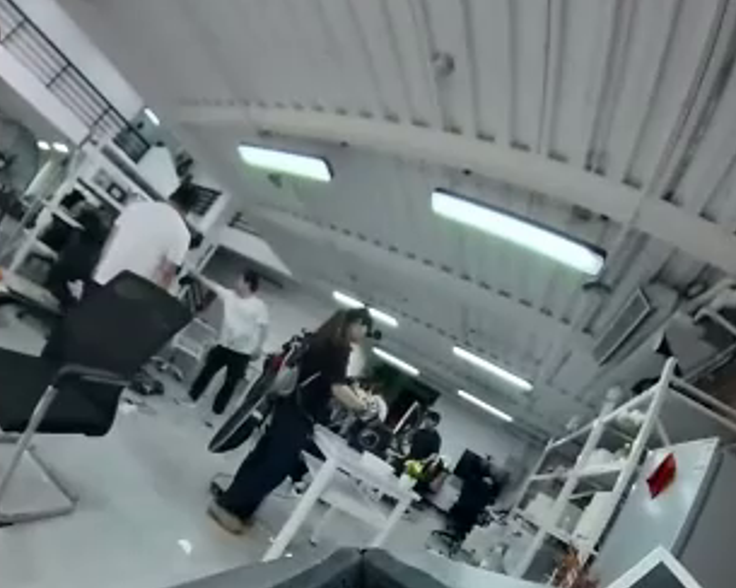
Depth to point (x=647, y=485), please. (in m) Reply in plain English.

Along the camera's viewing axis, point (x=647, y=485) is 1.10m out.

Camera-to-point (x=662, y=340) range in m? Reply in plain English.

Point (x=662, y=340) appears at a camera distance of 2.05m.

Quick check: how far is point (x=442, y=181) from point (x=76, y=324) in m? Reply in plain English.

As the crow flies, point (x=442, y=181) to point (x=76, y=324) is 2.70m.

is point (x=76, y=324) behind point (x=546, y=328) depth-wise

no

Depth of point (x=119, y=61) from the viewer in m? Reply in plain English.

Along the camera's viewing axis, point (x=119, y=61) is 3.45m out.

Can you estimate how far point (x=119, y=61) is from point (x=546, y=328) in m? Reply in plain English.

The distance of point (x=546, y=328) from point (x=119, y=61) is about 5.62m.

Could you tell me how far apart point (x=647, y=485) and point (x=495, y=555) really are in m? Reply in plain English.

The segment joining point (x=647, y=485) and point (x=495, y=555) has a length of 1.89m.

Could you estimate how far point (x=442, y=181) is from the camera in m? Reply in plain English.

The depth of point (x=442, y=181) is 3.00m.

